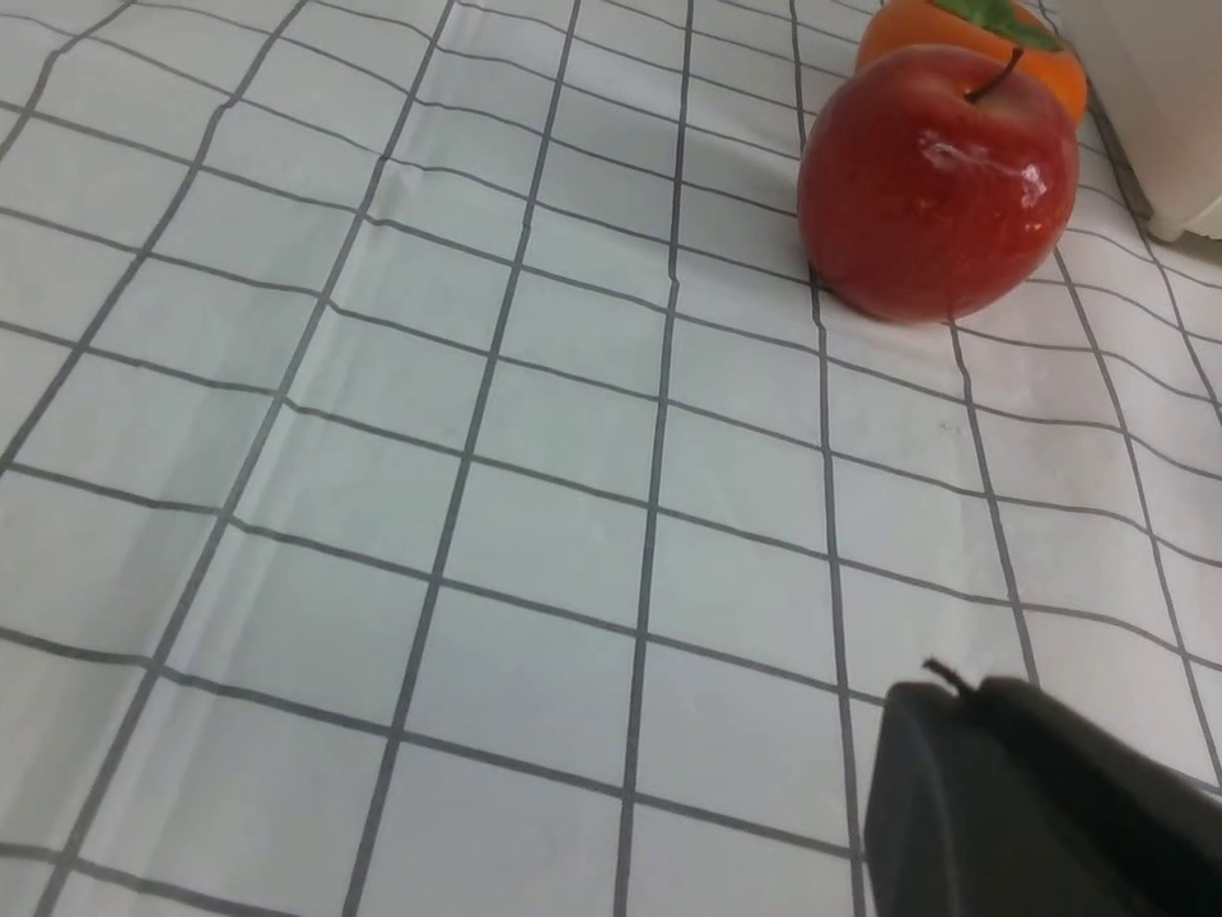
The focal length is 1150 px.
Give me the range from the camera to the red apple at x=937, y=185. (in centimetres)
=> 32.0 centimetres
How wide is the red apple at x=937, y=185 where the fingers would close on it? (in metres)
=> 0.077 metres
